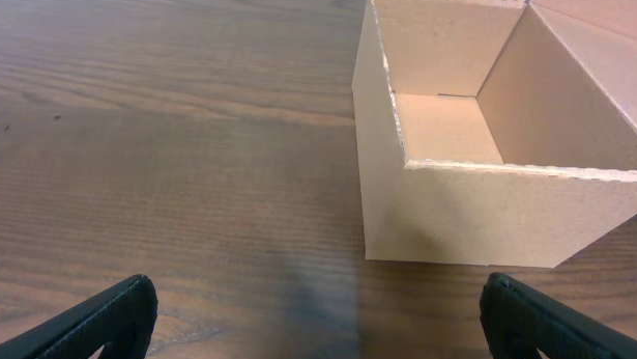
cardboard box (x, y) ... (484, 210)
